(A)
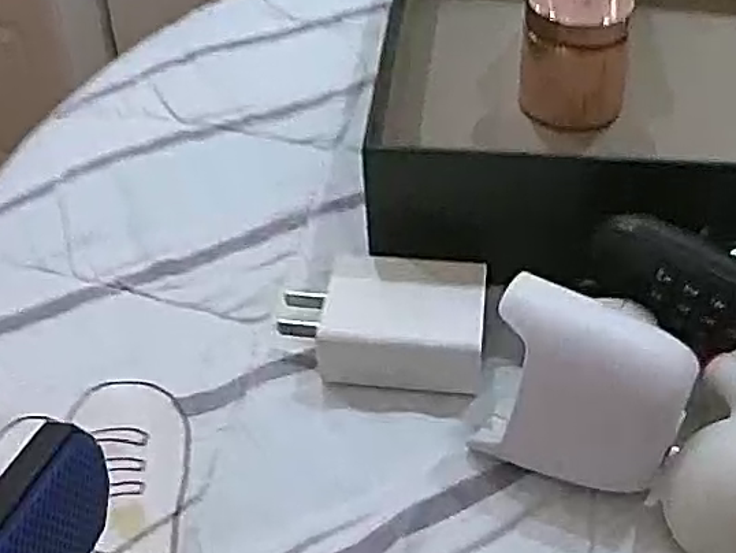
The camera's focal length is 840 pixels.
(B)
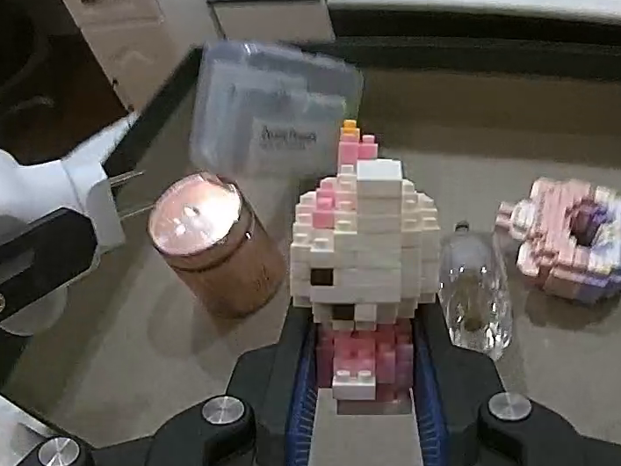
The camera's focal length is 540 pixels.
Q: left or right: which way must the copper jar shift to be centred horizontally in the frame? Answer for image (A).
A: Left.
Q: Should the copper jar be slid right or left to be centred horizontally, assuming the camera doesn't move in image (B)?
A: Right.
